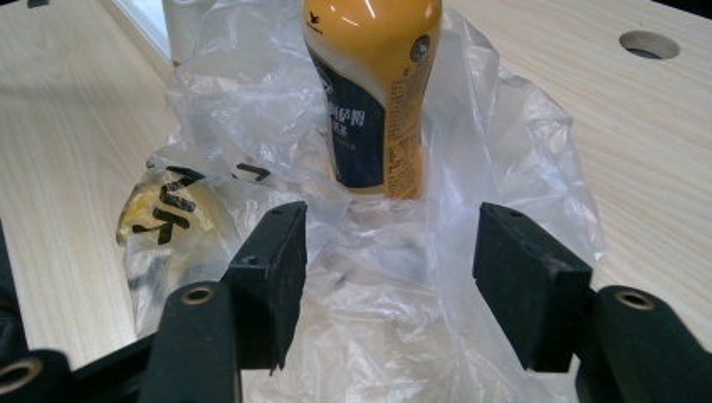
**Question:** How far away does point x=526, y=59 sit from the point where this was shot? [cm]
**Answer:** 33.1 centimetres

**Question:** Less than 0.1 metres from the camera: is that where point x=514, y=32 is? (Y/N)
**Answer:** N

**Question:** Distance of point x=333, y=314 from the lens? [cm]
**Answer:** 19.1 centimetres

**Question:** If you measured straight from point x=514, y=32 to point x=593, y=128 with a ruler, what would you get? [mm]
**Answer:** 143 millimetres

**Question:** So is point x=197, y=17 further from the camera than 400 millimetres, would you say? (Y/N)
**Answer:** N

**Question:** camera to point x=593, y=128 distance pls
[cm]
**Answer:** 27.4 centimetres

